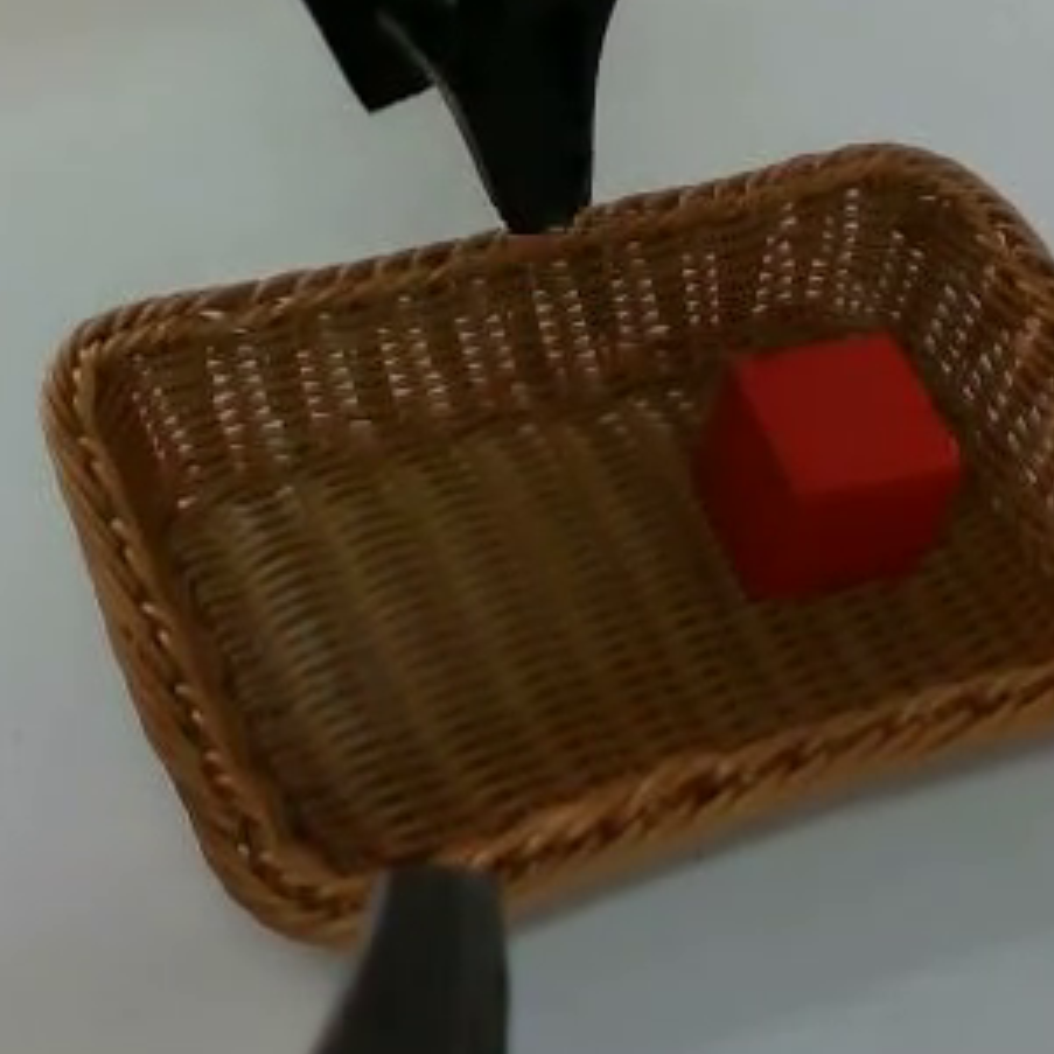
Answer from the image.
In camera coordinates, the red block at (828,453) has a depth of 56.7 centimeters.
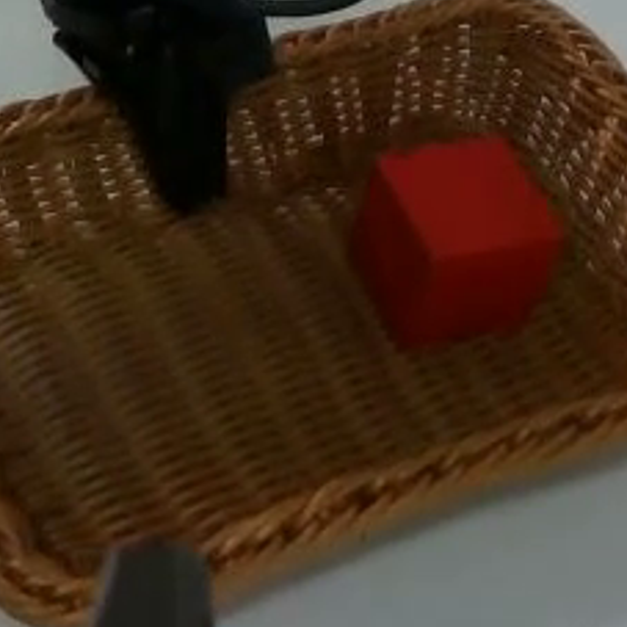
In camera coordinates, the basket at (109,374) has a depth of 58.3 centimeters.
